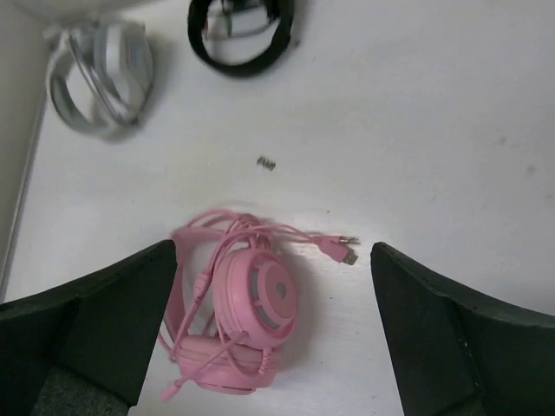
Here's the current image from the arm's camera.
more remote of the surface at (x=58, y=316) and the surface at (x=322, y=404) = The surface at (x=322, y=404).
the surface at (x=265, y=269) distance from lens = 13.3 inches.
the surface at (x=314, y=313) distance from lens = 14.9 inches.
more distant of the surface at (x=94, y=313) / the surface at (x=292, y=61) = The surface at (x=292, y=61).
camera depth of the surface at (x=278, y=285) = 13.5 inches.
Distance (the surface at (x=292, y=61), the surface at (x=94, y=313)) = 16.8 inches.
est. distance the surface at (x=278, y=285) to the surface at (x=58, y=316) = 10.9 inches.
